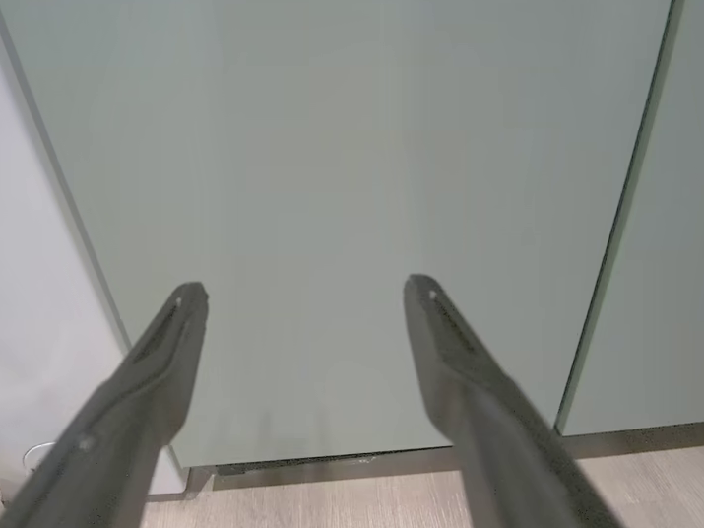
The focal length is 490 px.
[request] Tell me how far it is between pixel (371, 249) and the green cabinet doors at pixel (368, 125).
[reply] 10.4 cm
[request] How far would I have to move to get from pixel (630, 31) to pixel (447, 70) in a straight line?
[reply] 11.9 cm
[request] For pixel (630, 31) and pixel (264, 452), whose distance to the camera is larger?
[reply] Pixel (264, 452)
